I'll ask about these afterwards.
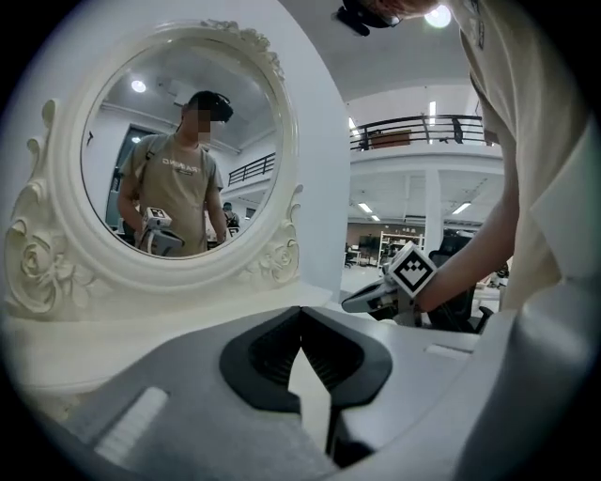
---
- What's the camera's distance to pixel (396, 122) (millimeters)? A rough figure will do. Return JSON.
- {"estimate_mm": 2373}
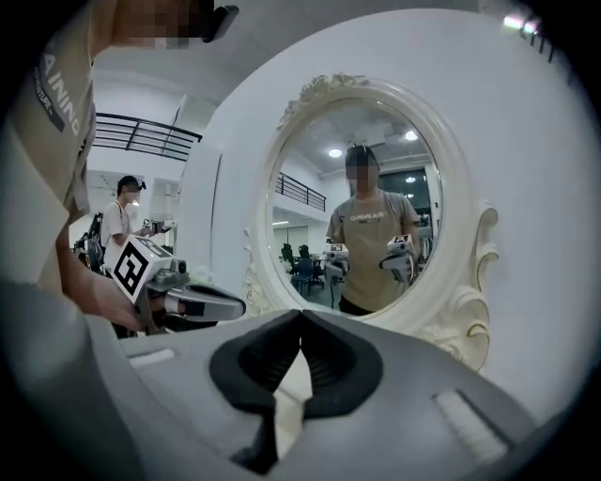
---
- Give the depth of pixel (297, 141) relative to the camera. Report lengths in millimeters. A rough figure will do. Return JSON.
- {"estimate_mm": 436}
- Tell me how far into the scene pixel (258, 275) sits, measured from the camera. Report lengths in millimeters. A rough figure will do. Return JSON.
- {"estimate_mm": 428}
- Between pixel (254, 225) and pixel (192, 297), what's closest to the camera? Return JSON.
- {"estimate": "pixel (192, 297)"}
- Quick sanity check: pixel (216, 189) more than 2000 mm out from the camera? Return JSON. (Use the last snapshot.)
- {"estimate": false}
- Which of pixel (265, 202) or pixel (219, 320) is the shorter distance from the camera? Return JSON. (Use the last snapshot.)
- {"estimate": "pixel (219, 320)"}
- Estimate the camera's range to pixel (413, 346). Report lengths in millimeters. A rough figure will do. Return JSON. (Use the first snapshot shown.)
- {"estimate_mm": 43}
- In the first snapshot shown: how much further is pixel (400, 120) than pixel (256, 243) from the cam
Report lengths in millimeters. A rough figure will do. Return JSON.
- {"estimate_mm": 1966}
